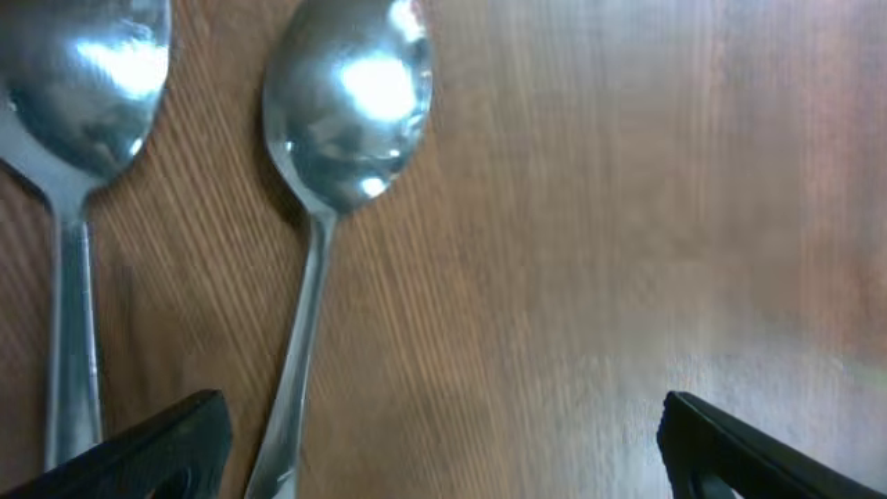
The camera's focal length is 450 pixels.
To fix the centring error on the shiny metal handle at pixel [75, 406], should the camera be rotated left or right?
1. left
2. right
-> 1
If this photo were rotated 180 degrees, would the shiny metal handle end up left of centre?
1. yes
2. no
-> 2
